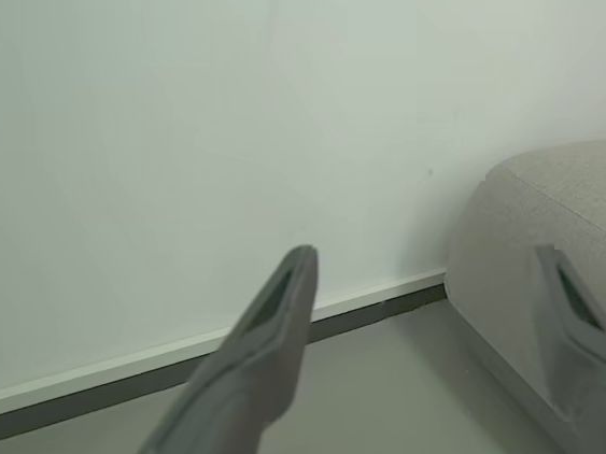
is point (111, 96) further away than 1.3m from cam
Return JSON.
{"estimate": false}

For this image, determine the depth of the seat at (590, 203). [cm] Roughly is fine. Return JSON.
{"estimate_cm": 59}

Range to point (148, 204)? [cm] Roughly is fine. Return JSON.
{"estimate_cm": 65}

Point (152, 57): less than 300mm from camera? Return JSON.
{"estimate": false}

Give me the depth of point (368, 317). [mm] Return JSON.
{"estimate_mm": 891}

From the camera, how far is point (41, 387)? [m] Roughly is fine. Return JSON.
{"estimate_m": 0.68}

